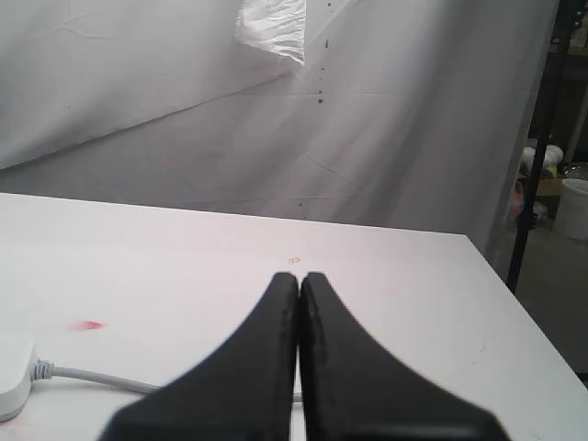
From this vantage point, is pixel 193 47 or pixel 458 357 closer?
pixel 458 357

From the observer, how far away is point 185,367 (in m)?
0.400

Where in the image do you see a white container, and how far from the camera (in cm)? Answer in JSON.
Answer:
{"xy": [574, 207], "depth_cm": 245.6}

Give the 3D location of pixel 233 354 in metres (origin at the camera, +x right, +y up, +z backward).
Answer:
(-0.010, -0.025, -0.076)

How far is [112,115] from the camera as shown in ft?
3.159

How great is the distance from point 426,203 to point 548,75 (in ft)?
1.811

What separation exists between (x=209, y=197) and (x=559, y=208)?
2225 millimetres

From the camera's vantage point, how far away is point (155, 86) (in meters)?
0.951

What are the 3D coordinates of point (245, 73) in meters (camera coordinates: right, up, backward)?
(-0.101, 0.270, -0.963)

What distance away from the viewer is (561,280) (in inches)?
82.15

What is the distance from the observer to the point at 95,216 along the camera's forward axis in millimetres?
661

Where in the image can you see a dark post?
(537, 156)

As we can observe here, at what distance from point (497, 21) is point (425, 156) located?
1.070 ft

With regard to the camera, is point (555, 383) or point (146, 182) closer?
point (555, 383)

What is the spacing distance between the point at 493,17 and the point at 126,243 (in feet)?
2.935

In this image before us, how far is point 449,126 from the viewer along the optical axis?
1064mm

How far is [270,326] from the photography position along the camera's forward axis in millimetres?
86

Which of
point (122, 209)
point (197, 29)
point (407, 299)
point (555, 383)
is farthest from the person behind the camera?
point (197, 29)

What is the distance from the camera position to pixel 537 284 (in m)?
2.032
